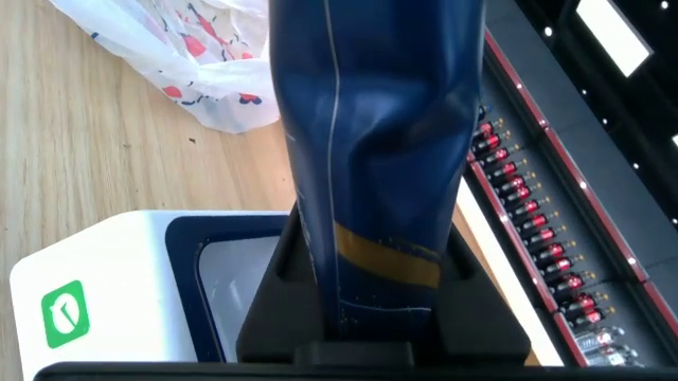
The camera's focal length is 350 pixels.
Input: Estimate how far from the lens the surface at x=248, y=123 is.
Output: From the lens, the surface at x=248, y=123 is about 34.4 cm away.
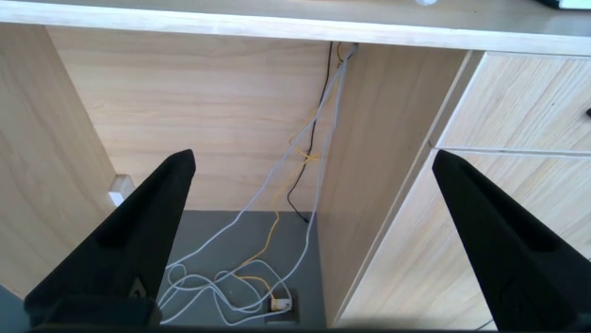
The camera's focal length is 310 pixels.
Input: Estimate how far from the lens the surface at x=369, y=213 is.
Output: From the lens, the surface at x=369, y=213 is about 61.8 cm away.
